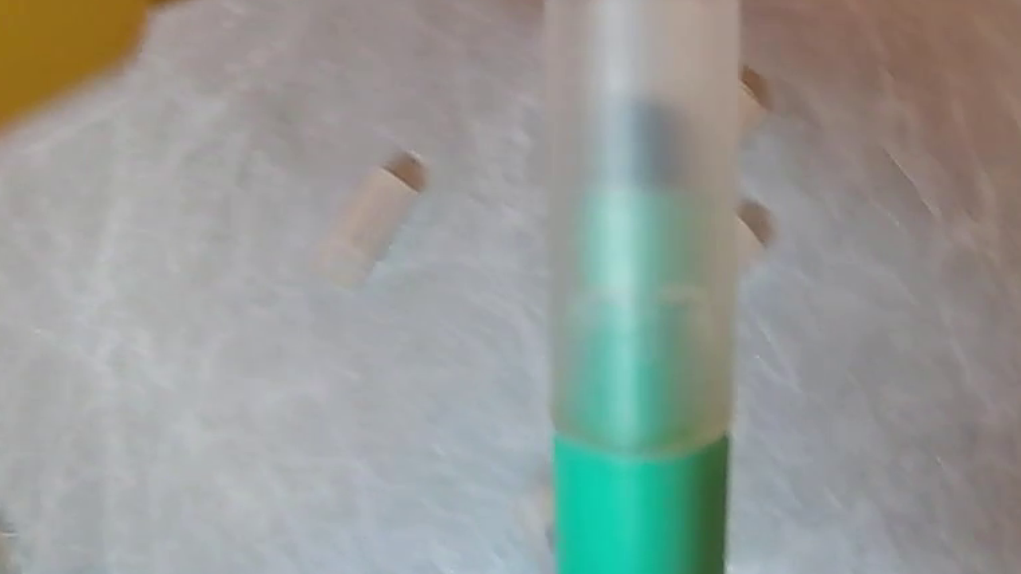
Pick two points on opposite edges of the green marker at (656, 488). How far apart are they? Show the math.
Real size ~ 1.4 cm
Edges: (556, 490), (726, 488)
Size in pixels = sqrt((726 - 556)**2 + (490 - 488)**2) = 170 px
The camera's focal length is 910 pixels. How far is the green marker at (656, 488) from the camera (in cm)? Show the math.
Distance from the camera = focal length * real size / size in pixels = 910 * 1.4 / 170 = 7.5 cm
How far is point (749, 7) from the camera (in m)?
0.25
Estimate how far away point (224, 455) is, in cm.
26.5
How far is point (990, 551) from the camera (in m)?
0.20
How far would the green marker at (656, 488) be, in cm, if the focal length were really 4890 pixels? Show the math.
Distance from the camera = focal length * real size / size in pixels = 4890 * 1.4 / 170 = 40.3 cm
